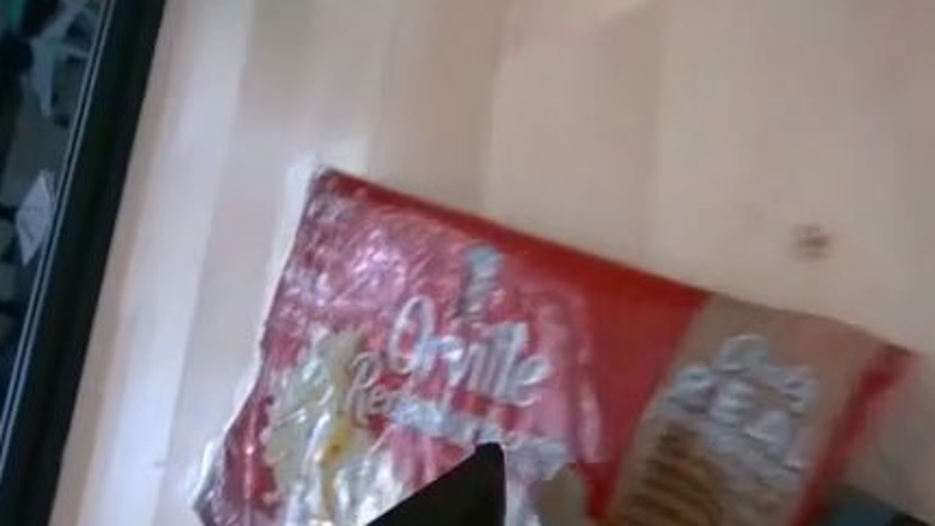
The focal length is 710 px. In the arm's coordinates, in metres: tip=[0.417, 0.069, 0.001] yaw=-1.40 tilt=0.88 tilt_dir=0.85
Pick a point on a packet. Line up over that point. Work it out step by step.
Packet: pixel (672, 403)
Going straight down, the gripper lands at: (630, 479)
Offset right in the picture ≈ 0.012 m
Offset up in the picture ≈ 0.009 m
Picture right, in the arm's axes = (cos(yaw), sin(yaw)) = (cos(-1.40), sin(-1.40)) = (0.170, -0.985)
Picture up, in the arm's axes = (-sin(yaw), cos(yaw)) = (0.985, 0.170)
Move = offset right · picture right + offset up · picture up = 0.012 · (0.170, -0.985) + 0.009 · (0.985, 0.170) = (0.011, -0.010) m
New position = tip + move = (0.417, 0.069) + (0.011, -0.010) = (0.428, 0.059) m
Distance to move = √(0.011² + (-0.010)²) = 0.015 m
Lined up already (within 0.02 m)? 0.015 < 0.02, so yes
